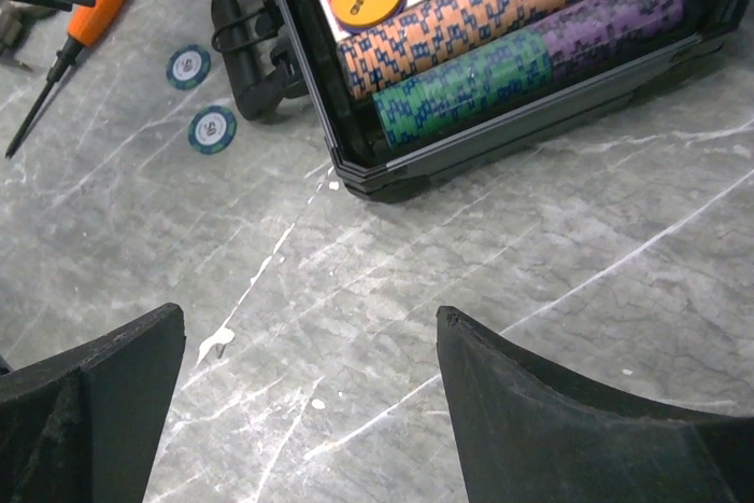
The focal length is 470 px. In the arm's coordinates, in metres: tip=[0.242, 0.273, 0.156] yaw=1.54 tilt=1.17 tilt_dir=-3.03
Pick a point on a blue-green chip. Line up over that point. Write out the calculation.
Blue-green chip: at (214, 124)
Where the gripper would land: (391, 349)
Error right in the image ≈ -0.128 m
Error up in the image ≈ 0.171 m
Image right, in the arm's axes = (cos(yaw), sin(yaw)) = (cos(1.54), sin(1.54)) = (0.031, 1.000)
Image up, in the arm's axes = (-sin(yaw), cos(yaw)) = (-1.000, 0.031)
Move = error right × image right + error up × image up = -0.128 × (0.031, 1.000) + 0.171 × (-1.000, 0.031) = (-0.175, -0.123) m
New position = tip + move = (0.242, 0.273) + (-0.175, -0.123) = (0.067, 0.150) m
Distance to move = √((-0.175)² + (-0.123)²) = 0.214 m
Lined up already (within 0.02 m)? 0.214 ≥ 0.02, so no
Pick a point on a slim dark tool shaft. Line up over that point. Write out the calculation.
Slim dark tool shaft: at (50, 85)
Where the gripper would land: (391, 349)
Error right in the image ≈ -0.294 m
Error up in the image ≈ 0.235 m
Image right, in the arm's axes = (cos(yaw), sin(yaw)) = (cos(1.54), sin(1.54)) = (0.031, 1.000)
Image up, in the arm's axes = (-sin(yaw), cos(yaw)) = (-1.000, 0.031)
Move = error right × image right + error up × image up = -0.294 × (0.031, 1.000) + 0.235 × (-1.000, 0.031) = (-0.244, -0.287) m
New position = tip + move = (0.242, 0.273) + (-0.244, -0.287) = (-0.002, -0.014) m
Distance to move = √((-0.244)² + (-0.287)²) = 0.377 m
Lined up already (within 0.02 m)? 0.377 ≥ 0.02, so no
